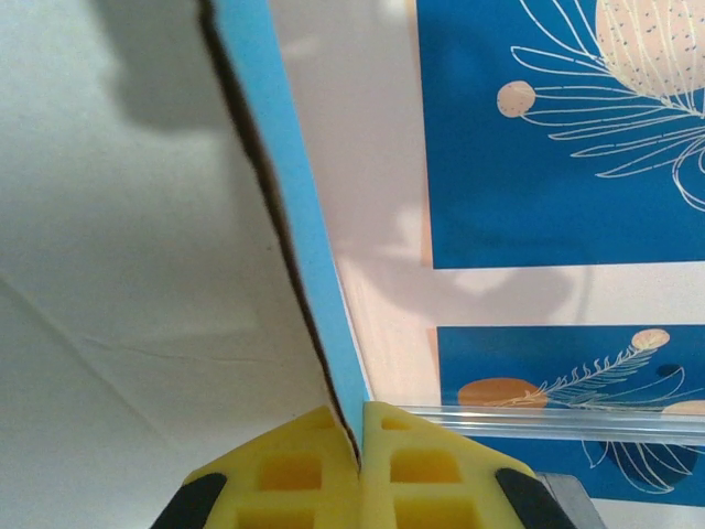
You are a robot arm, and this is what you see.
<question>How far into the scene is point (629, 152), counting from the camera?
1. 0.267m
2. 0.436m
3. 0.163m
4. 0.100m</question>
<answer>2</answer>
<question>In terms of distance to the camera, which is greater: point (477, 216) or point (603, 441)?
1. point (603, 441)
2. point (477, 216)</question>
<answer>1</answer>
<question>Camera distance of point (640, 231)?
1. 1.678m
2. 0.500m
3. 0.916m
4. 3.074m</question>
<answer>2</answer>
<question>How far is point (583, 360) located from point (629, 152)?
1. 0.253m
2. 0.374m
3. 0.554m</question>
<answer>2</answer>
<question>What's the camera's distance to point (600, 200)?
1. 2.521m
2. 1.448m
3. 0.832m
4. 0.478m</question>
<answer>4</answer>
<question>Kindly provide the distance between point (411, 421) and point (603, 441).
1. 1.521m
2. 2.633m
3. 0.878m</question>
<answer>3</answer>
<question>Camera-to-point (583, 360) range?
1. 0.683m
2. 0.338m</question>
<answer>1</answer>
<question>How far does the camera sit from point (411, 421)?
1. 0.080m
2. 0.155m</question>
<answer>1</answer>
